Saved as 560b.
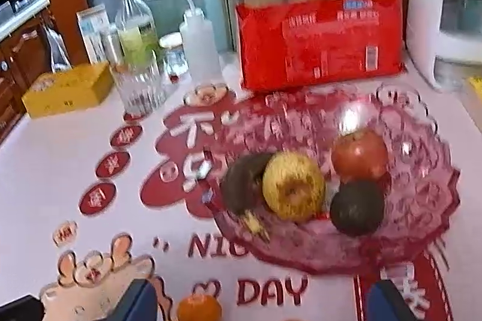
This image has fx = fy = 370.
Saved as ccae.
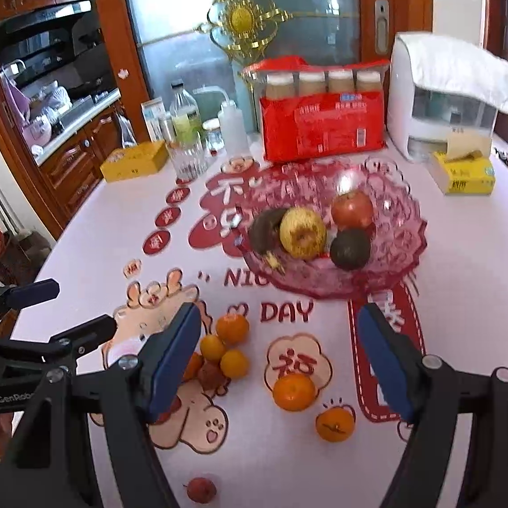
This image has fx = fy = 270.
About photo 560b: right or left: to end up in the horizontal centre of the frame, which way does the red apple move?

left

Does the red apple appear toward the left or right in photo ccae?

right

